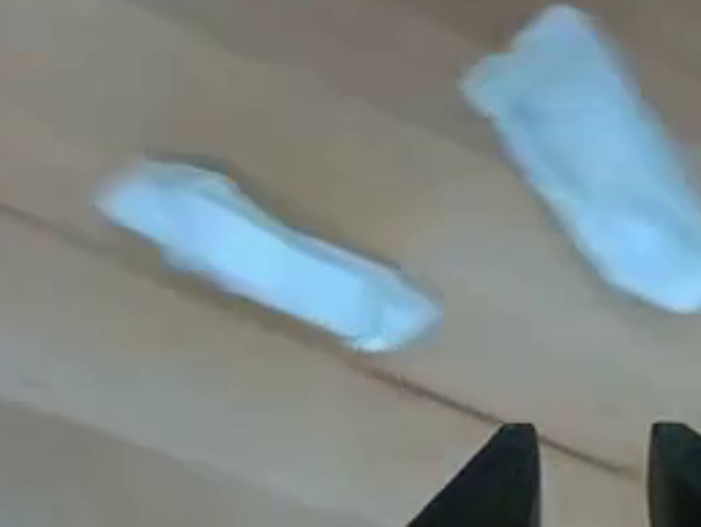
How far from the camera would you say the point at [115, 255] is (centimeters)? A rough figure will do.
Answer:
about 17 centimeters
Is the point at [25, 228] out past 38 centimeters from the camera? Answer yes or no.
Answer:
no
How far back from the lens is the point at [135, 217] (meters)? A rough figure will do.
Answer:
about 0.16 meters
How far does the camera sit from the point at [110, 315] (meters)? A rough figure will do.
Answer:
about 0.18 meters
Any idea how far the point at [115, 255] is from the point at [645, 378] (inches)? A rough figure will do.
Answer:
about 4 inches
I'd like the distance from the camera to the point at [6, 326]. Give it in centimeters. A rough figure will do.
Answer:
about 19 centimeters
